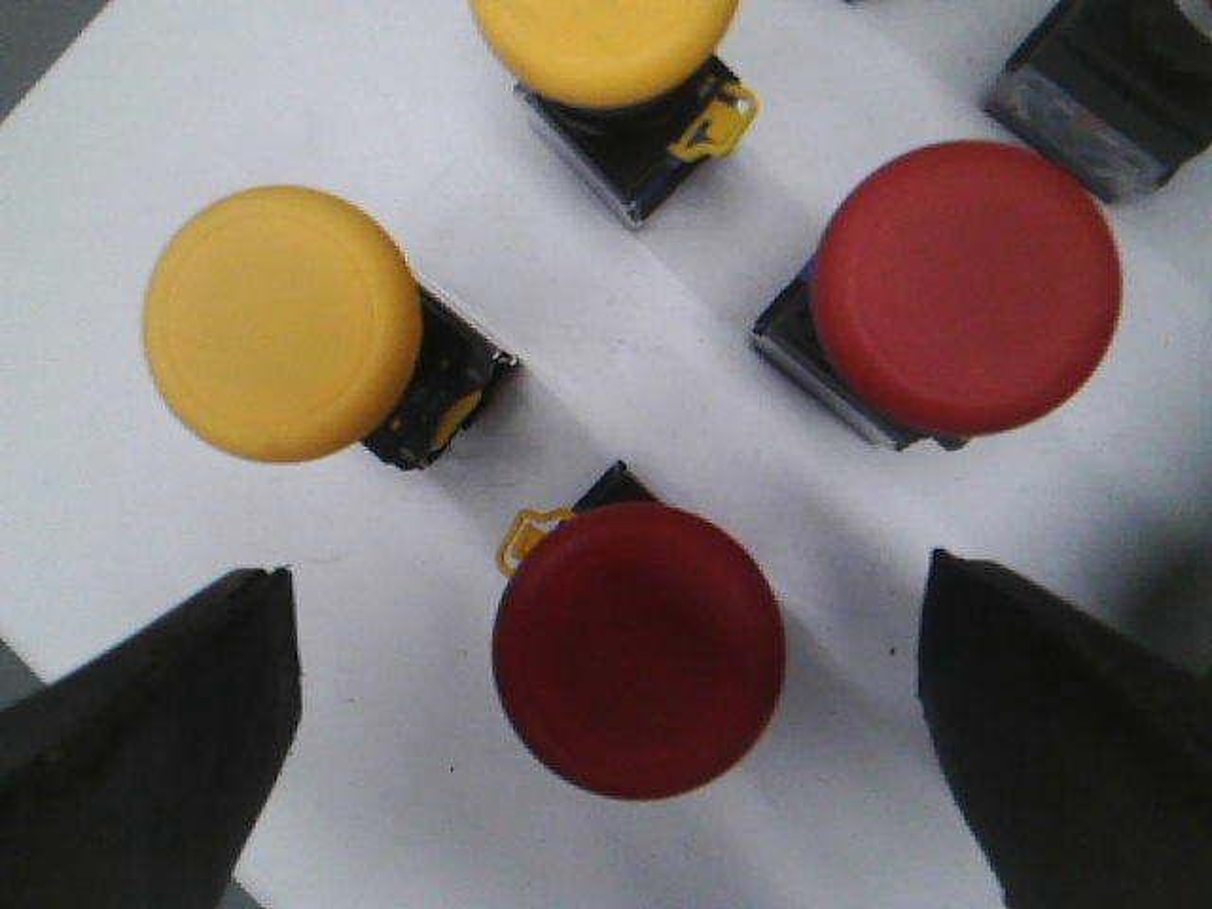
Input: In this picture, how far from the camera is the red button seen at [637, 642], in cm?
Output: 12.1 cm
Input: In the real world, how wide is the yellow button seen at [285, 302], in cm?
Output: 3.7 cm
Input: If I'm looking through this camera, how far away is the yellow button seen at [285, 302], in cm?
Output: 12.5 cm
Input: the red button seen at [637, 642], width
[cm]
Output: 3.8 cm
